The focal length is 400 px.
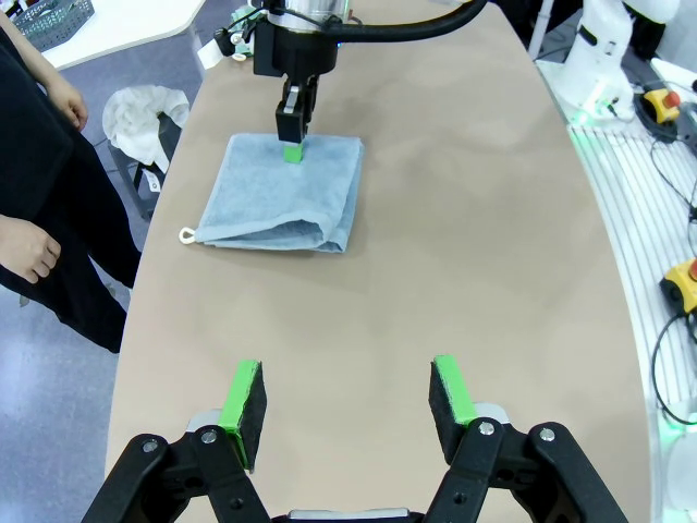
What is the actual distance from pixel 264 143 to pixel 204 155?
0.092 metres

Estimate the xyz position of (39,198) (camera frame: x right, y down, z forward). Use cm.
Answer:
(-56.2, -12.9, 56.4)

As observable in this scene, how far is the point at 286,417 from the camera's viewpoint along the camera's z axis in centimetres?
36.2

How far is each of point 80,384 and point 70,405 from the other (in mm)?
102

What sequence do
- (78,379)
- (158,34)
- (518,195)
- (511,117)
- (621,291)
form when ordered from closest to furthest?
(621,291) < (518,195) < (511,117) < (158,34) < (78,379)

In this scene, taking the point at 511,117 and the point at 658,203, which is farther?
the point at 658,203

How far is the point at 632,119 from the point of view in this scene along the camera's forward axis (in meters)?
0.721

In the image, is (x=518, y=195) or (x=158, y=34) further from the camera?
(x=158, y=34)

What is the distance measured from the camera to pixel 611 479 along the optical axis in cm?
30.6

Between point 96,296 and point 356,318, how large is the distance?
0.710m

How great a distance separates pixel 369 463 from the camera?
1.113 feet

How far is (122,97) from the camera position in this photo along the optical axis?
1196 mm

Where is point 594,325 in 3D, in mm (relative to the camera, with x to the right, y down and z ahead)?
(282, 64, 386)

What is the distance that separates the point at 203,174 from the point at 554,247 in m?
0.466

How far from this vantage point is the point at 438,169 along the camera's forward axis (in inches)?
19.36

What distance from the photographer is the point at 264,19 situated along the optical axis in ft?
1.149

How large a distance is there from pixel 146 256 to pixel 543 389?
1.590ft

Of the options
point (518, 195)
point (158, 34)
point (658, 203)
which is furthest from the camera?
point (158, 34)

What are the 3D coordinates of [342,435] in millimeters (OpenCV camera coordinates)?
(-3, 157, 353)

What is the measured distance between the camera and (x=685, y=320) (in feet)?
1.661

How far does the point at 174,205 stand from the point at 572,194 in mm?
533

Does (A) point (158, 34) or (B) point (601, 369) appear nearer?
(B) point (601, 369)

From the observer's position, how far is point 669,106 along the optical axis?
673 mm
